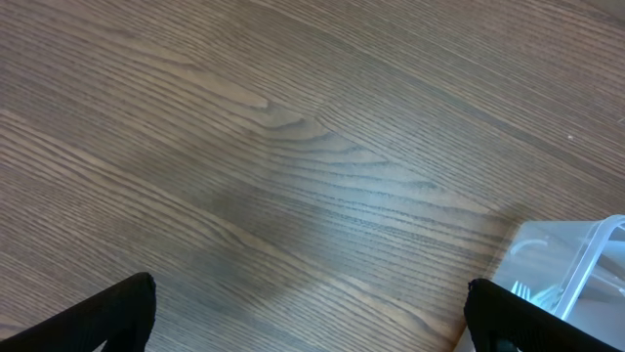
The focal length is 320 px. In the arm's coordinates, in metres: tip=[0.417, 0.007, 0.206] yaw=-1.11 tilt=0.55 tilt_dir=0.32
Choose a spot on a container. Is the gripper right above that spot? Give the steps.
Container: at (550, 272)
Going straight down, the gripper lands at: (293, 230)
Gap right in the picture: about 0.205 m
Gap up in the picture: about -0.028 m
Picture right, in the arm's axes = (cos(yaw), sin(yaw)) = (cos(-1.11), sin(-1.11)) = (0.445, -0.896)
Picture up, in the arm's axes = (-sin(yaw), cos(yaw)) = (0.896, 0.445)
Move = gap right * picture right + gap up * picture up = 0.205 * (0.445, -0.896) + (-0.028) * (0.896, 0.445) = (0.066, -0.196) m
Target = tip + move = (0.417, 0.007) + (0.066, -0.196) = (0.483, -0.189) m
Distance to move = sqrt(0.066^2 + (-0.196)^2) = 0.207 m
Lined up (within 0.02 m)? 0.207 >= 0.02, so no
